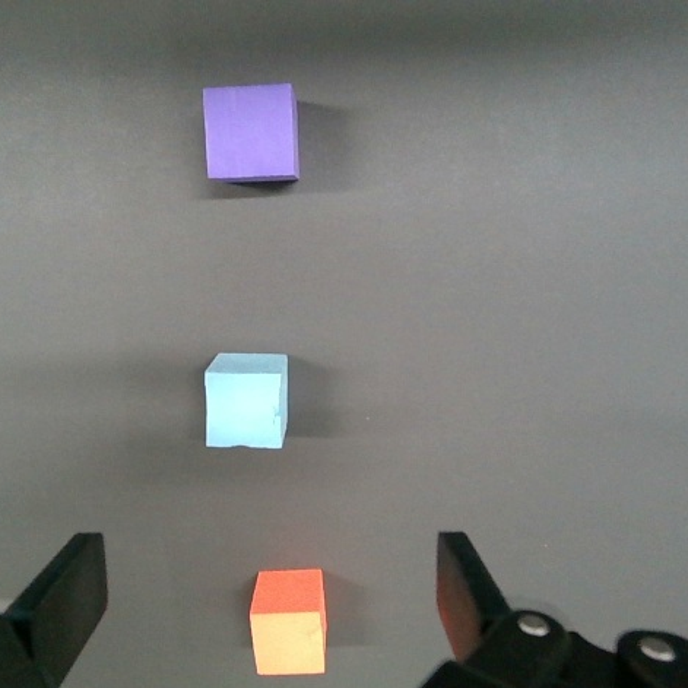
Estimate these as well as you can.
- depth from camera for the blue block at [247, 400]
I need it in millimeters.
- 425 millimeters, roughly.
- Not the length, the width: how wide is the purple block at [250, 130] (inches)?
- roughly 2.5 inches
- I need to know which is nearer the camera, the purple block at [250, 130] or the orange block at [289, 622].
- Closer: the purple block
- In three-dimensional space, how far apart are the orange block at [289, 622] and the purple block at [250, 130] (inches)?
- It comes to 15.3 inches.
